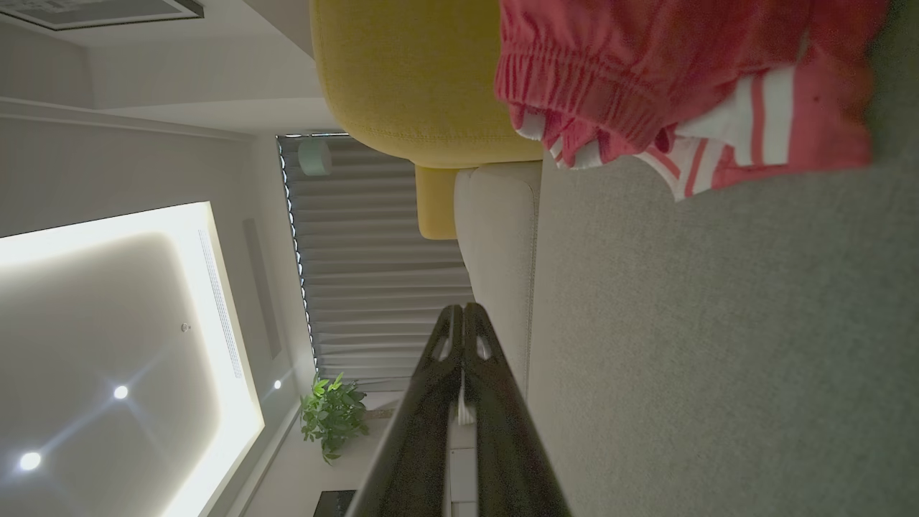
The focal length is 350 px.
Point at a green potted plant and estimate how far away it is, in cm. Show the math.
Pixel: (332, 412)
Opposite edges: (312, 389), (351, 437)
Size in the image = √((351 − 312)² + (437 − 389)²) = 62 px
True size ≈ 65.1 cm
Depth = focal length × true size ÷ size in the image = 350 × 65.1 ÷ 62 = 367.5 cm
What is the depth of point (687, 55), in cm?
9.9
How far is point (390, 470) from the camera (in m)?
0.058
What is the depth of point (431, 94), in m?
0.481
